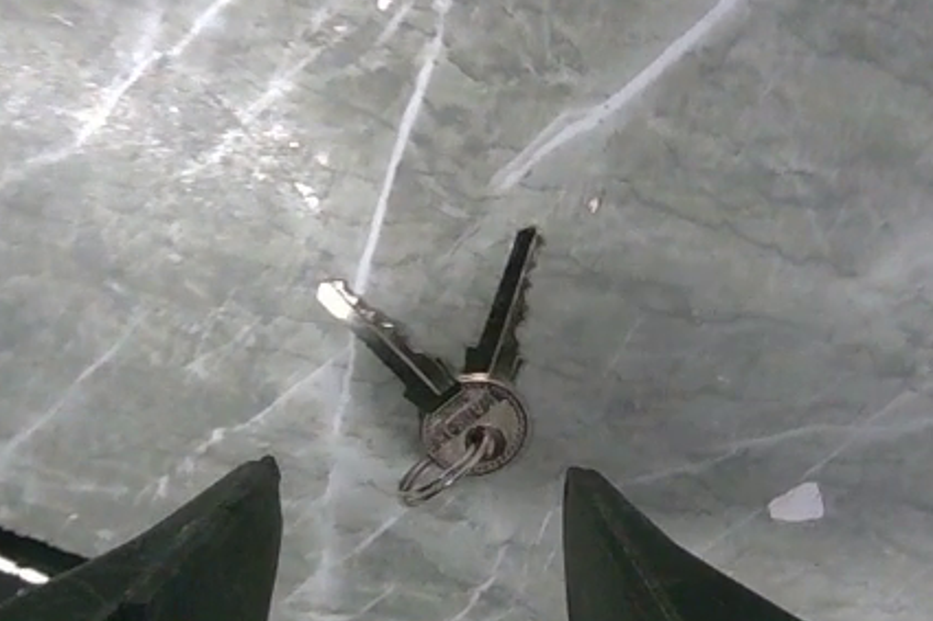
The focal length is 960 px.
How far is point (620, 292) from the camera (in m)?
0.159
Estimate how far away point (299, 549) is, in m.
0.187
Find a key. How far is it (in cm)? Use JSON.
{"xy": [420, 369], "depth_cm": 16.6}
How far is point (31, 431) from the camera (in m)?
0.179
